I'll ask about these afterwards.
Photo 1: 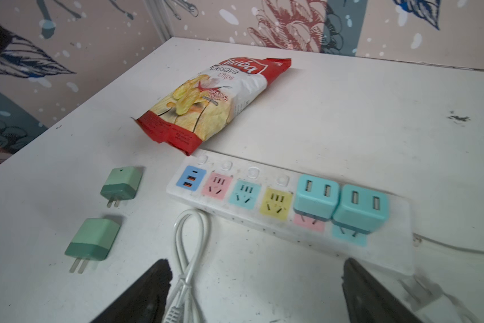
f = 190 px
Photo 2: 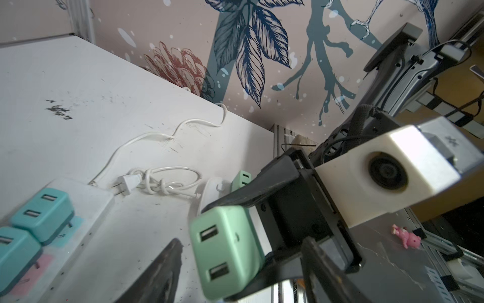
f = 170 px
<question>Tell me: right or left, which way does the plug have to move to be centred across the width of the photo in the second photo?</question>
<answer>right</answer>
